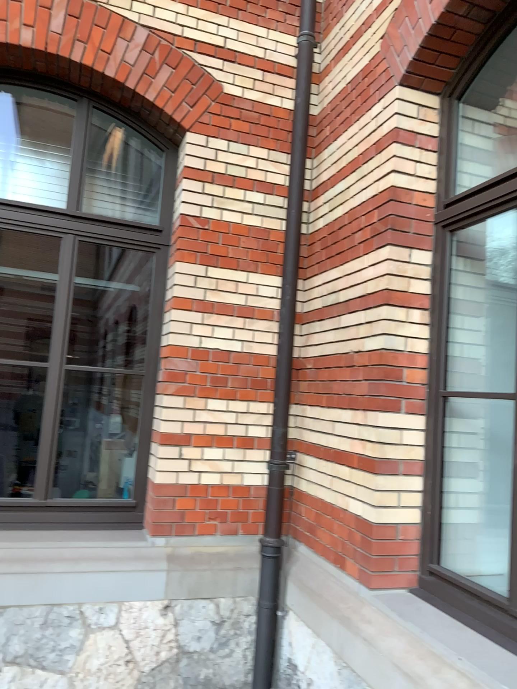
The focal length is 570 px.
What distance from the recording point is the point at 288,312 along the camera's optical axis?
3.36 meters

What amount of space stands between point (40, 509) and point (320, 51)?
10.6 feet

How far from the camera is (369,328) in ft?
9.11

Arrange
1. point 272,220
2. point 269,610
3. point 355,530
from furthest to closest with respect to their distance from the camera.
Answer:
point 272,220, point 269,610, point 355,530

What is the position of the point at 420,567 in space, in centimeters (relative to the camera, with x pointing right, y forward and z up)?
(74, 261, -105)

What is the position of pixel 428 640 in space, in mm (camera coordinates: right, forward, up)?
(620, 2080, -1104)

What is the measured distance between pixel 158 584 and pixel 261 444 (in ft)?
3.09

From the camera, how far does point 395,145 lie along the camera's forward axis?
2805mm

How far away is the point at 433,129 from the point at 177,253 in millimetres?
1542

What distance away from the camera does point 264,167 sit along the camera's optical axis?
3555 mm

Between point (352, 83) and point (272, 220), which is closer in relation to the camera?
point (352, 83)

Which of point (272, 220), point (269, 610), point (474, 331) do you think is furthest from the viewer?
point (272, 220)

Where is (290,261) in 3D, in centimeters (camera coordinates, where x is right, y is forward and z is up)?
(20, 342, 45)

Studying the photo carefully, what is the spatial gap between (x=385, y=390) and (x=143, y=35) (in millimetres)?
2485

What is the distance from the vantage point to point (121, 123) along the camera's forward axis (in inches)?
143

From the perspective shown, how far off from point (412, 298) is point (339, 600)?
1415 millimetres

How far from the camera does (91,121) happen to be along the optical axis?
3629mm

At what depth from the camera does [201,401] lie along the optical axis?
131 inches

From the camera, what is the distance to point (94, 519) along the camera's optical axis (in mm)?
3270

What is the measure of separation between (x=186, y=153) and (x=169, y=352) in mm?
1198

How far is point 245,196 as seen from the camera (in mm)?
3494

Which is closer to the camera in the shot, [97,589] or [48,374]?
[97,589]

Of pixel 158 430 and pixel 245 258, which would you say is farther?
pixel 245 258
